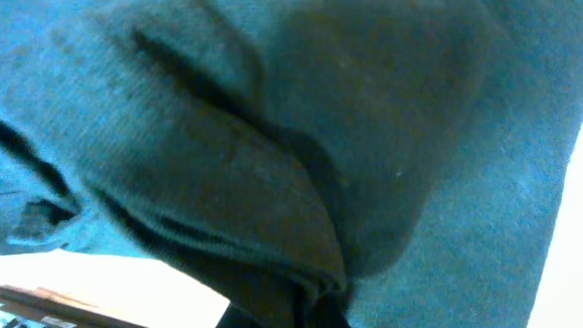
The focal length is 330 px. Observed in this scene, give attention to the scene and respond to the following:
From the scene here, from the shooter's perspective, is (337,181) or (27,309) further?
(27,309)

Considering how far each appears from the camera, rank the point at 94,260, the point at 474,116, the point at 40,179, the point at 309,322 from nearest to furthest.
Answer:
the point at 309,322
the point at 474,116
the point at 40,179
the point at 94,260

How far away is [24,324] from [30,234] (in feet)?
0.48

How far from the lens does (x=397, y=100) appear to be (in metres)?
0.15

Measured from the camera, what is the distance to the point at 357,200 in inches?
6.29

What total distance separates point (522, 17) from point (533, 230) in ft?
0.33

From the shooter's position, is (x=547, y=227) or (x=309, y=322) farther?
(x=547, y=227)

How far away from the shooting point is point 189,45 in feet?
0.50

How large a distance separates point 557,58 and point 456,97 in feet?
0.12

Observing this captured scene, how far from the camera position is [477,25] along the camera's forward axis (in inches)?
5.19

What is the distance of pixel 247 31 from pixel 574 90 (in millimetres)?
139

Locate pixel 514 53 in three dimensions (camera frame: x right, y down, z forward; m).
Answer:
(0.091, -0.045, 0.134)

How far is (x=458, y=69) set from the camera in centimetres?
14.0

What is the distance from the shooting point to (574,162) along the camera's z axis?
0.489ft

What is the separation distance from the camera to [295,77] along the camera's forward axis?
15.3 cm

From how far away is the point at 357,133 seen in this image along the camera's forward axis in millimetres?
153

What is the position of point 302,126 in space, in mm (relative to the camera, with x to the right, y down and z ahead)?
(5, -18, 156)

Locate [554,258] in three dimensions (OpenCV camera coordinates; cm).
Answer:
(13.4, 4.8, 16.9)

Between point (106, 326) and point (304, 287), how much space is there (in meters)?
0.34

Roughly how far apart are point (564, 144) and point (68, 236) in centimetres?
34.0

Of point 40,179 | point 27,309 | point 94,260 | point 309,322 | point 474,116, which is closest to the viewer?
point 309,322

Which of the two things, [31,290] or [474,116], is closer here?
[474,116]

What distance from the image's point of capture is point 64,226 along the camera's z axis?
0.862 feet
